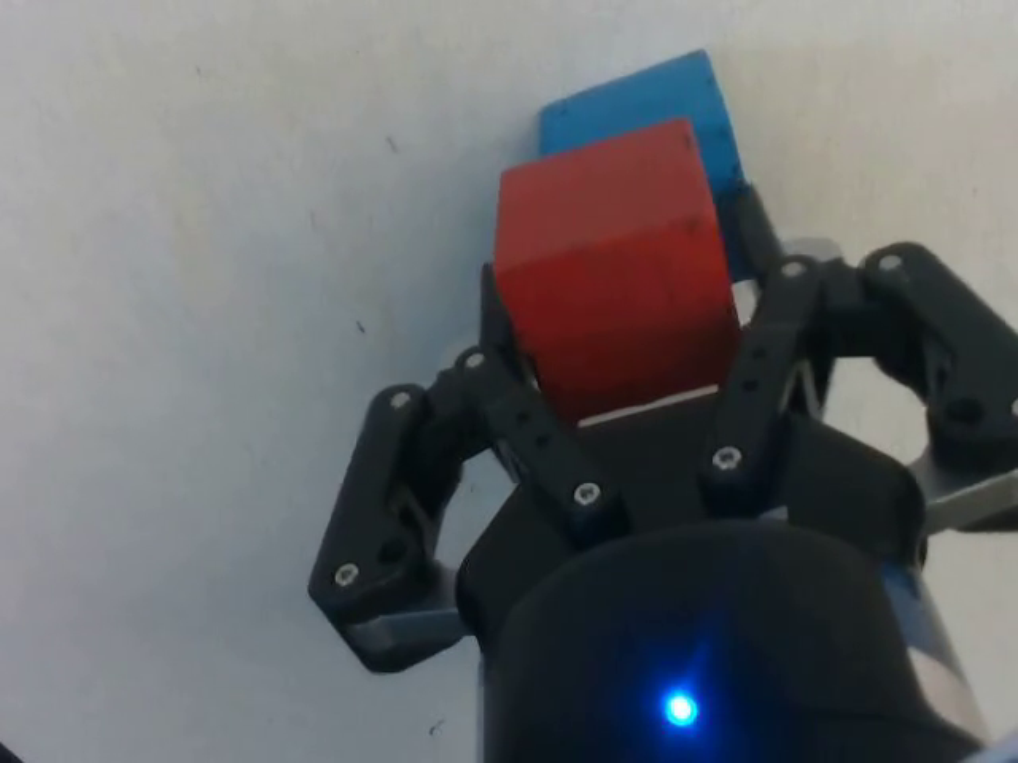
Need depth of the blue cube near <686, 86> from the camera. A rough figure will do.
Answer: 26 centimetres
